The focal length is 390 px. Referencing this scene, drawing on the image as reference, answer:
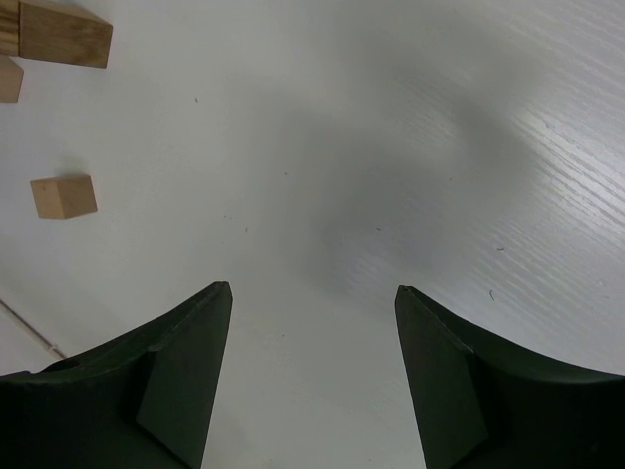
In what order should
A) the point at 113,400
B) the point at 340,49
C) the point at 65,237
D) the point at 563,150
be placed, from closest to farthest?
1. the point at 113,400
2. the point at 563,150
3. the point at 340,49
4. the point at 65,237

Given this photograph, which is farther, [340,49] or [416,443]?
[416,443]

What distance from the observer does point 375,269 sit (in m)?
0.243

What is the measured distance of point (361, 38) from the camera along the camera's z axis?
210mm

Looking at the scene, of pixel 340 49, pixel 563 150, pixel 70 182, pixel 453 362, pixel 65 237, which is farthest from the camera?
pixel 65 237

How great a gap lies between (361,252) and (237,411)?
18.3 cm

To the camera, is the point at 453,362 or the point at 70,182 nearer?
the point at 453,362

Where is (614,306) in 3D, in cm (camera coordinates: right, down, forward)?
(15.6, 3.7, 19.8)

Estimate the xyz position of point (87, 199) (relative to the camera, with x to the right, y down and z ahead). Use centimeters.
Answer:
(-18.0, -2.8, 31.3)

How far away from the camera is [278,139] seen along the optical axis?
244mm

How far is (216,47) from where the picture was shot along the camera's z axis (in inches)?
9.57

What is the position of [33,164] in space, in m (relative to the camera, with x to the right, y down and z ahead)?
(-0.240, -0.061, 0.337)

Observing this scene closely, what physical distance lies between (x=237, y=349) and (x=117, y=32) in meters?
0.243

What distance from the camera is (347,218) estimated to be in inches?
9.50

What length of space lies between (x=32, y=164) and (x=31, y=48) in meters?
0.140

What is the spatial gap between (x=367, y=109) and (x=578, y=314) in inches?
6.29

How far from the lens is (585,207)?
0.192m

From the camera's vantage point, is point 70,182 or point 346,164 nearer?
point 346,164

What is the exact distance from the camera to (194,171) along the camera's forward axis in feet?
0.902

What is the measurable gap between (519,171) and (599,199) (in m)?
0.039

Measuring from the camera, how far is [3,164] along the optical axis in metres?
0.351

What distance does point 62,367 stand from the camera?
7.3cm

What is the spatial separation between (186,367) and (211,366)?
1.00 inches
